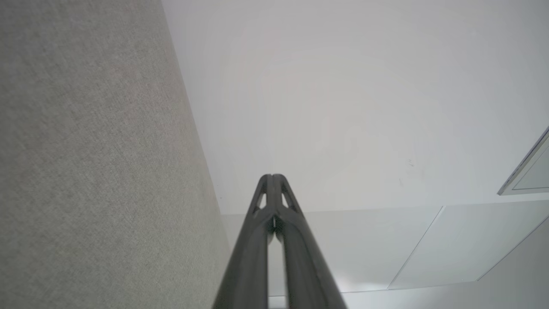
If I'm looking through this camera, how far away is point (440, 65)? Reply in plain English.

The distance between the camera and point (440, 65) comes out to 17.5 inches.

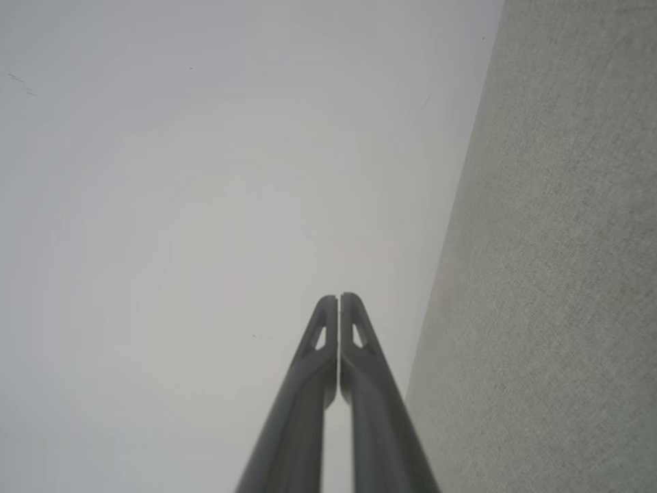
If I'm looking through this camera, how far away is point (623, 351)? Reply in plain English.

The distance between the camera and point (623, 351) comes out to 6.2 inches.

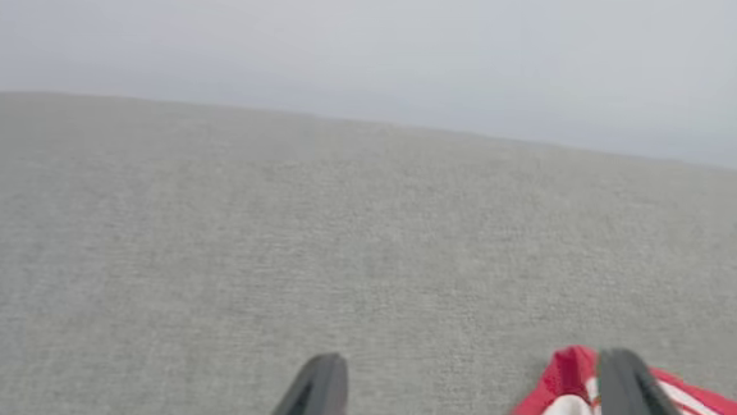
If I'm looking through this camera, how far away is point (69, 178)? Reply in plain English.

The distance between the camera and point (69, 178) comes out to 14.2 inches.

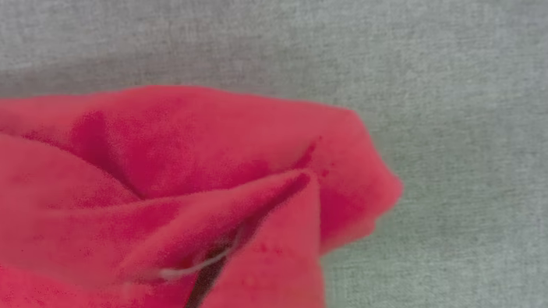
If I'm looking through this camera, how far away is point (285, 5)? Reply in plain English.

The distance between the camera and point (285, 5) comes out to 5.3 inches.

